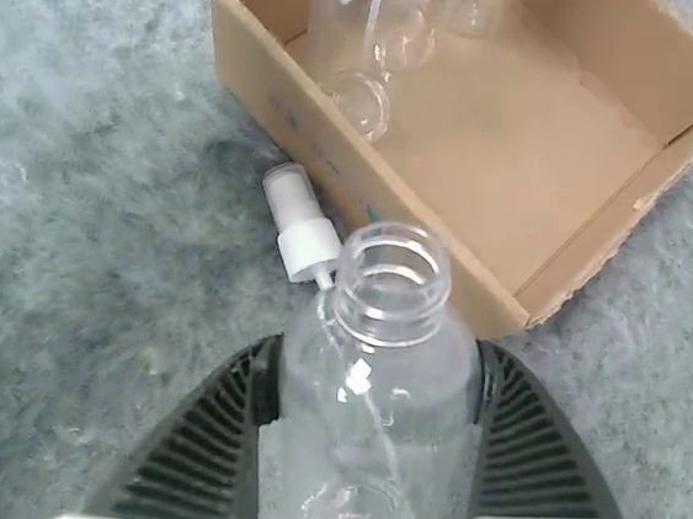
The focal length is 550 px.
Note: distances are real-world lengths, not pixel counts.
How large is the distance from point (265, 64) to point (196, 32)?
0.074 metres

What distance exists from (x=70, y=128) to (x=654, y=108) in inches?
10.31

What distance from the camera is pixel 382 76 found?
0.261 metres

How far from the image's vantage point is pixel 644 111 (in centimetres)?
26.8

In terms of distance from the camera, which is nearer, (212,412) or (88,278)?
(212,412)

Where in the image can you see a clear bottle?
(388, 285)

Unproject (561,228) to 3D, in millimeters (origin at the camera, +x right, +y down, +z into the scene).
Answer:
(98, -14, 249)

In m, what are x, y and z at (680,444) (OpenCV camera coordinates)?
(0.142, 0.079, 0.229)

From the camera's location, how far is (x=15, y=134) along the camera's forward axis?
8.93 inches

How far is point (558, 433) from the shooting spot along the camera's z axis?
0.098m

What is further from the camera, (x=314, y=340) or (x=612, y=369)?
(x=612, y=369)

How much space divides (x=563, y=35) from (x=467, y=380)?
0.734ft

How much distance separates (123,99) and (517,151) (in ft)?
0.575

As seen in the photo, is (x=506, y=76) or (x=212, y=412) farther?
(x=506, y=76)

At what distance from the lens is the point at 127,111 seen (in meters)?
0.237

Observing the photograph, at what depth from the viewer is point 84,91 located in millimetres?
237

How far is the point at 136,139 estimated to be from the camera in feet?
0.766

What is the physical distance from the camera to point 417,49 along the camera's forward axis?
0.269 metres
